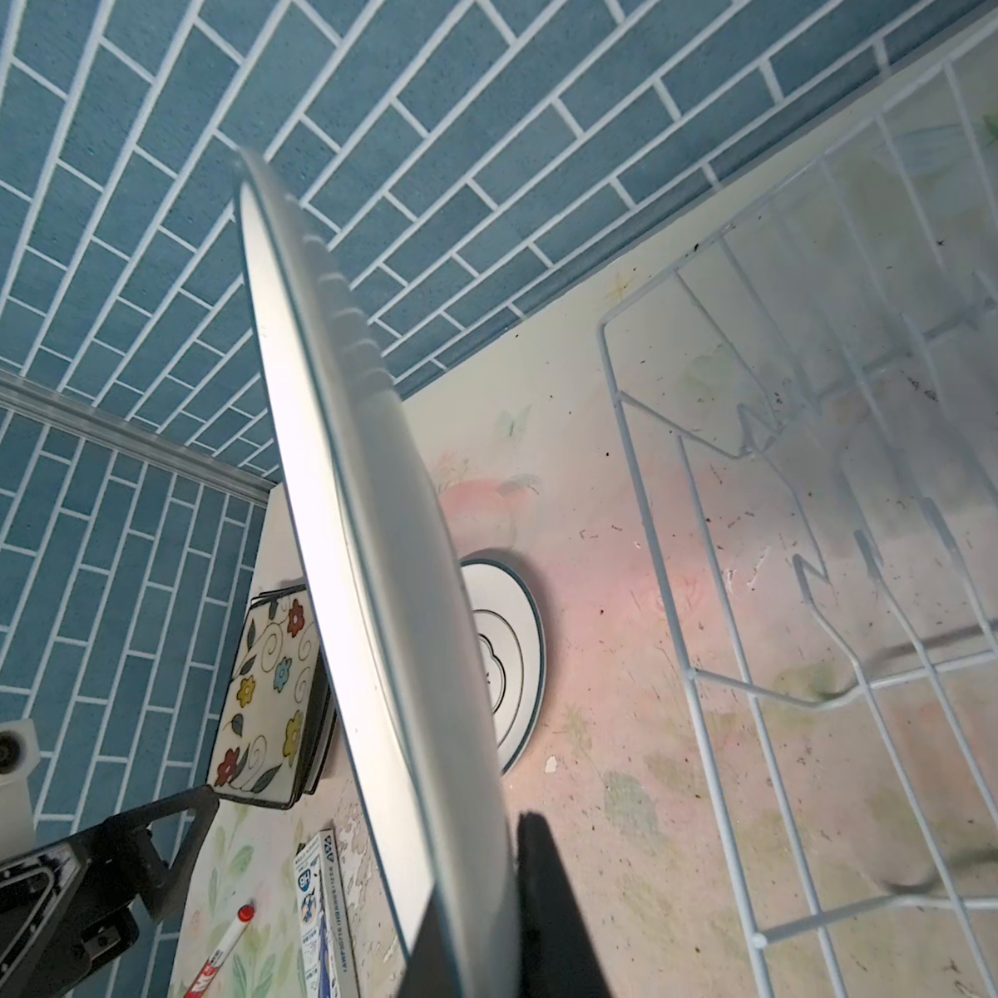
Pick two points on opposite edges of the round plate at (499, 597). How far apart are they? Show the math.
True size ≈ 14.0 cm
Edges: (494, 562), (528, 735)
Size in pixels = √((528 − 494)² + (735 − 562)²) = 176 px
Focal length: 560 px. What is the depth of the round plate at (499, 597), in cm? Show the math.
Depth = focal length × true size / size in pixels = 560 × 14.0 / 176 = 44.5 cm
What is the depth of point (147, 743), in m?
0.754
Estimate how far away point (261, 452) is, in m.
0.881
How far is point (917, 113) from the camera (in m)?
0.362
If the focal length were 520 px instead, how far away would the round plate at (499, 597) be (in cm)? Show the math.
Depth = focal length × true size / size in pixels = 520 × 14.0 / 176 = 41.4 cm
